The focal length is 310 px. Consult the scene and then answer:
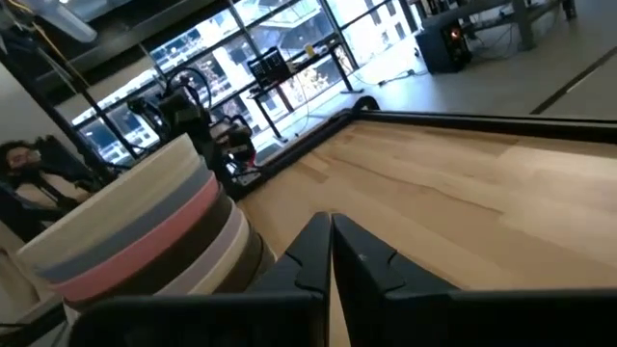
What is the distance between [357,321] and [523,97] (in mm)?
2733

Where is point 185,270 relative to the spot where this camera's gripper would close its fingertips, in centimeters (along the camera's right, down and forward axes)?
(-9.5, 4.9, 10.7)

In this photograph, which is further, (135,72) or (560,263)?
(135,72)

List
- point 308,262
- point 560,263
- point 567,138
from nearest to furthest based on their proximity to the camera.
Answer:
point 308,262
point 560,263
point 567,138

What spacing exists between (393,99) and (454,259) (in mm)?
3581

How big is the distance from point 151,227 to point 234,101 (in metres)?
4.532

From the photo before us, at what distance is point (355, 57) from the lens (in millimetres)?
4583

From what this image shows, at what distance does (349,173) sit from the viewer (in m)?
0.568

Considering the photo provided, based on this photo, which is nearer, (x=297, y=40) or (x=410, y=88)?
(x=410, y=88)

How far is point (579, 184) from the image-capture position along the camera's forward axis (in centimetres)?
29.0

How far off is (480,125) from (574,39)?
10.371ft

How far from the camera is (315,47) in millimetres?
4385

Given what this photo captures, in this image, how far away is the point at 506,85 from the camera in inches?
100.43

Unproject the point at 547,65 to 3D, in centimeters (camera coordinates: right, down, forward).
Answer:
(193.6, -86.5, 250.5)

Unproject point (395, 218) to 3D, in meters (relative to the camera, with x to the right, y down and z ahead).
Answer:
(0.110, 0.057, 0.389)

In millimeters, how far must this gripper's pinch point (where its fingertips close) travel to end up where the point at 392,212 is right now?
313

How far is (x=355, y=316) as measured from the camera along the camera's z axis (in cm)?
7.9

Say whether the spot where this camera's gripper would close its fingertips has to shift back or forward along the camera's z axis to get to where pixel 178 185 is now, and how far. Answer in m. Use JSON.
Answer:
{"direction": "forward", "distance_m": 0.112}

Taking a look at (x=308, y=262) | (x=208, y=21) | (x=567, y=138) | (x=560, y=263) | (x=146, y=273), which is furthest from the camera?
(x=208, y=21)

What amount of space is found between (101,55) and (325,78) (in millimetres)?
3000

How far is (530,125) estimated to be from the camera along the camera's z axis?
0.395 metres

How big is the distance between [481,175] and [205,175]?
1.030 feet

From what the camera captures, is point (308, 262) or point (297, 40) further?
point (297, 40)

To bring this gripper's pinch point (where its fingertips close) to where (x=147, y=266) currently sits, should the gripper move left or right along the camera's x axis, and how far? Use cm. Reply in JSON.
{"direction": "left", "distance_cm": 11.4}

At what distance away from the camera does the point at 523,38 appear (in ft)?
9.779

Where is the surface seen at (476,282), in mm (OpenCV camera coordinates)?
(142, 93, 262)

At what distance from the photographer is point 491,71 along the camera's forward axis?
294.2 centimetres
